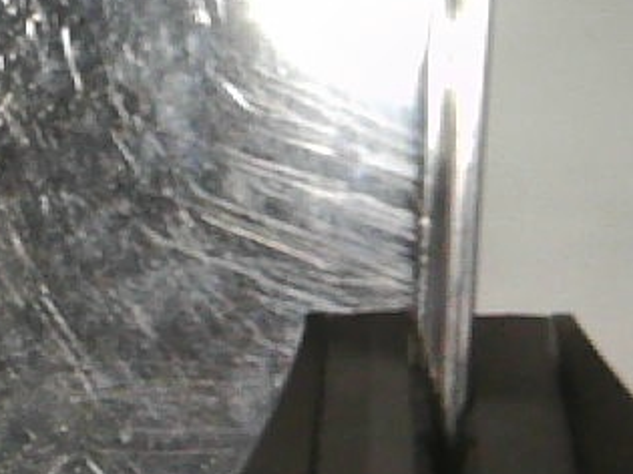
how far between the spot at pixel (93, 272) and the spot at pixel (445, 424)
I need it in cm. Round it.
7

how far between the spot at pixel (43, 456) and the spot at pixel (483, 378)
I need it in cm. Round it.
9

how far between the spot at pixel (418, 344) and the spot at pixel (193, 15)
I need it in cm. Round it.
7

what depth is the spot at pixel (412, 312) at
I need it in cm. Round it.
11

